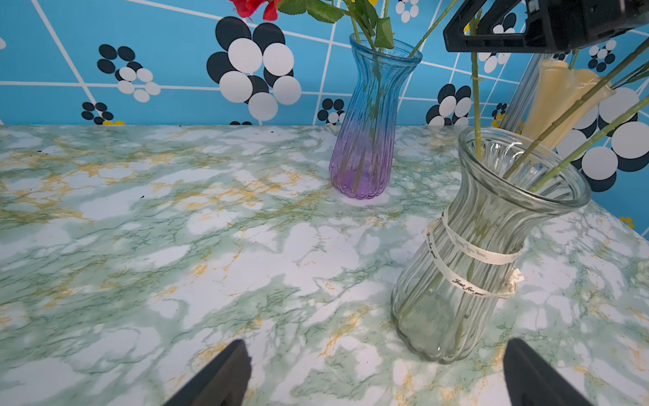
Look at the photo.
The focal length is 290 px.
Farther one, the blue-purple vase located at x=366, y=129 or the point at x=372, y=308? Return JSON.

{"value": "blue-purple vase located at x=366, y=129"}

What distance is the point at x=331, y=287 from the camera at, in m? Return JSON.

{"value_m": 0.355}

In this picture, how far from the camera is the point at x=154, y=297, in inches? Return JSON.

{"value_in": 12.9}

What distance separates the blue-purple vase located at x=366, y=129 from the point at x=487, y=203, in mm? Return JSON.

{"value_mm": 255}

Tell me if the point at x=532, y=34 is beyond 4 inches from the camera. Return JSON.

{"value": true}

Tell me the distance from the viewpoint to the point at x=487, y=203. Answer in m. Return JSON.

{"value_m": 0.192}

